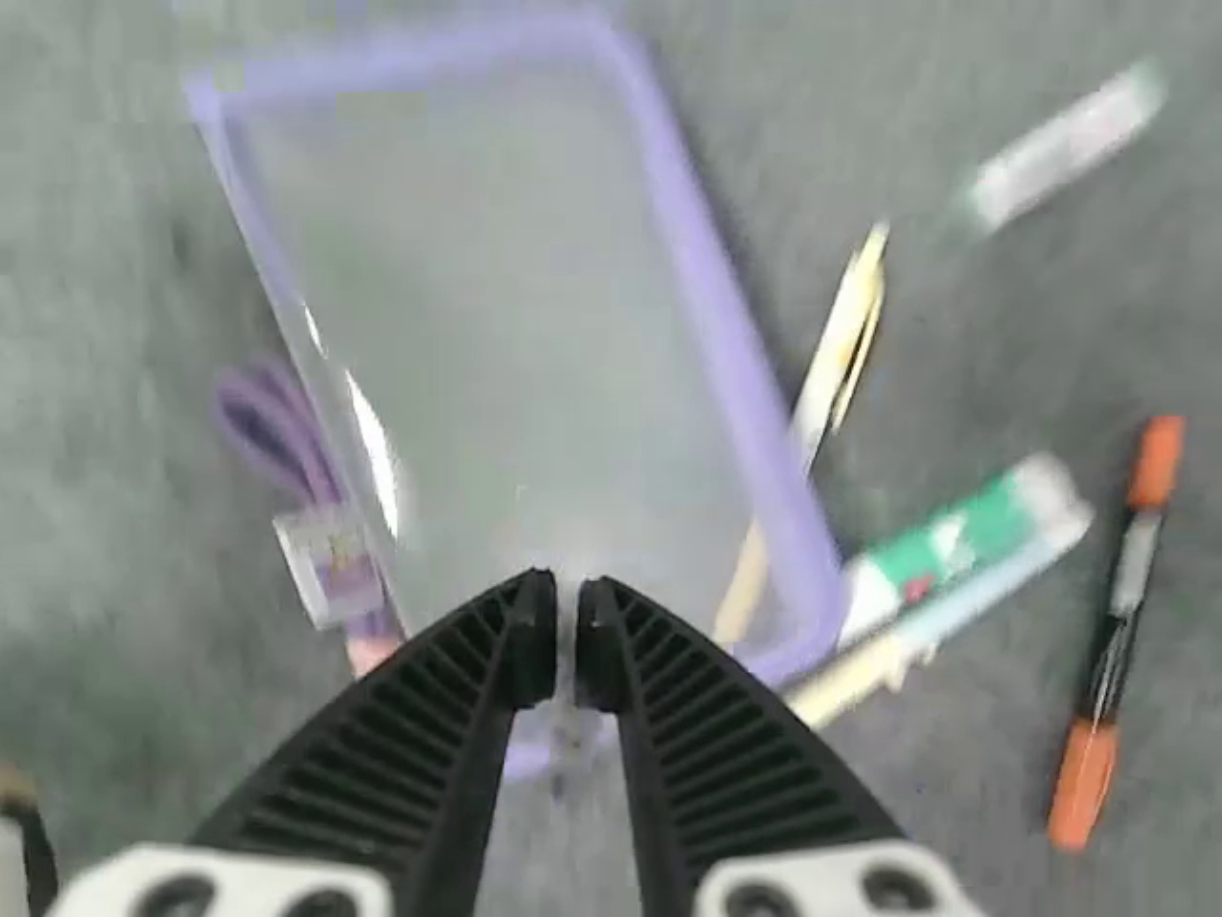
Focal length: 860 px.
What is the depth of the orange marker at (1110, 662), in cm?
27.1
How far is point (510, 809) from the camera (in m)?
0.28
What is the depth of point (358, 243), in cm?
25.9
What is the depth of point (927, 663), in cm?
27.7
